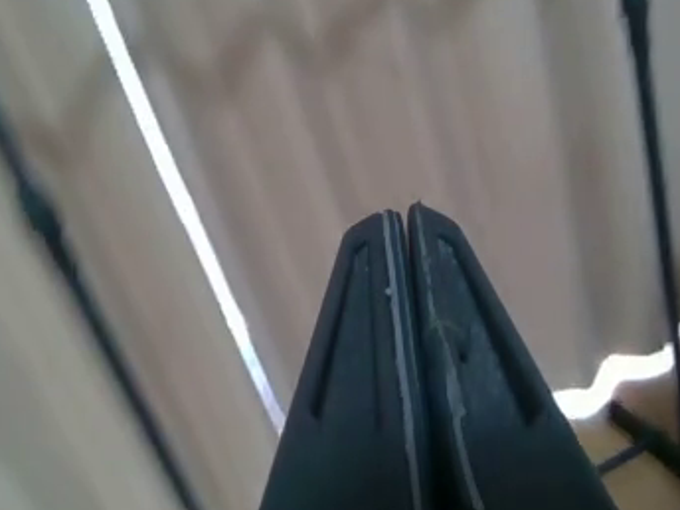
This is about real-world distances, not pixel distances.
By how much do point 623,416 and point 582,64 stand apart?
659 mm

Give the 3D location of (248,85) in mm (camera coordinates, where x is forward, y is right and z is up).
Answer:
(921, -131, 241)

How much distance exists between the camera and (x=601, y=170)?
1159mm

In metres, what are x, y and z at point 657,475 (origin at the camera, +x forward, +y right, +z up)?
(1.092, 0.552, -0.384)

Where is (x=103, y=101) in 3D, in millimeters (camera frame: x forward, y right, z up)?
(858, -313, 203)

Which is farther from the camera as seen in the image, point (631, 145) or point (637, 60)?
point (631, 145)

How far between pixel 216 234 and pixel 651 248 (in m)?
0.85

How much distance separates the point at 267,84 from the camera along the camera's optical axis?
36.38 inches

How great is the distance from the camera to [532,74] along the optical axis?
3.465 ft

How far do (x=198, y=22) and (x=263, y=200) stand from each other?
269 mm

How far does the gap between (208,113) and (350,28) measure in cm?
24.3

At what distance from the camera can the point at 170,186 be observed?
917 millimetres

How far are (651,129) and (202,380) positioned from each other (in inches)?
30.11

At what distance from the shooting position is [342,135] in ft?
3.24

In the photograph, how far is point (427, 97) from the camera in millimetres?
1008

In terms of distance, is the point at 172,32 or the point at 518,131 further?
the point at 518,131

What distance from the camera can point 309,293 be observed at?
1.05 m

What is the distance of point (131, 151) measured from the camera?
88.8 cm

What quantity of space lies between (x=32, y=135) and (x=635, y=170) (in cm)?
100.9

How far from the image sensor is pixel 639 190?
3.935 ft

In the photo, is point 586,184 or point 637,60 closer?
point 637,60
